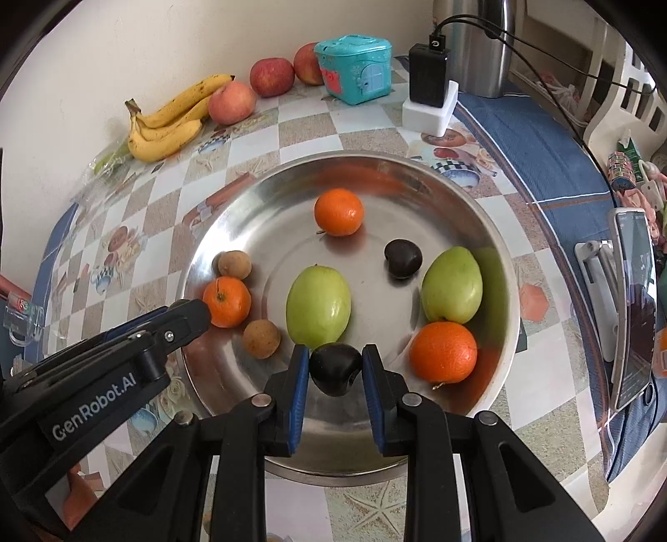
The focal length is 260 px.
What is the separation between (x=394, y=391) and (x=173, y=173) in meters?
0.369

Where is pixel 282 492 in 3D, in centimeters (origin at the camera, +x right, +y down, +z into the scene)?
(-3.5, 14.1, 13.1)

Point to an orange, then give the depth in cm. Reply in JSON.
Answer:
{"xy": [442, 351], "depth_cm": 12.0}

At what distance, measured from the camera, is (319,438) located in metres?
0.139

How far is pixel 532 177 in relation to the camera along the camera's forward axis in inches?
7.33

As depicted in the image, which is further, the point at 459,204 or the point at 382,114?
the point at 382,114

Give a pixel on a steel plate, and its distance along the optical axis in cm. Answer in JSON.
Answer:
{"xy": [271, 200], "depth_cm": 20.1}

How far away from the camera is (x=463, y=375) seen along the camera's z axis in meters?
0.119

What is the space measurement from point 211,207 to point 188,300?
13.9 cm

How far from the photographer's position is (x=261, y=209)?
0.662 ft

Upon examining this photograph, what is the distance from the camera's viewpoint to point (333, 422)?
14.7cm

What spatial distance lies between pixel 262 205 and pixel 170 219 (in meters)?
0.136

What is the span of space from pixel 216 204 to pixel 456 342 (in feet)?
0.806

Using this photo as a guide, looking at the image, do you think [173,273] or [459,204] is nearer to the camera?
[459,204]

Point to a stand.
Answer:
[633,304]

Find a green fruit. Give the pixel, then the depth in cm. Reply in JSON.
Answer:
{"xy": [318, 306], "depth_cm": 14.0}

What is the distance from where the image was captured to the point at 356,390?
15.2cm

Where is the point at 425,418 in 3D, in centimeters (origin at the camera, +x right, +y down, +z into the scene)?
(2.8, 3.9, 6.6)

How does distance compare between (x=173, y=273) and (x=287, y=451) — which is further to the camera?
(x=173, y=273)

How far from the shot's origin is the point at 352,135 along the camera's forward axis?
0.786 ft

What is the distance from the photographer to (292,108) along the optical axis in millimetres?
285
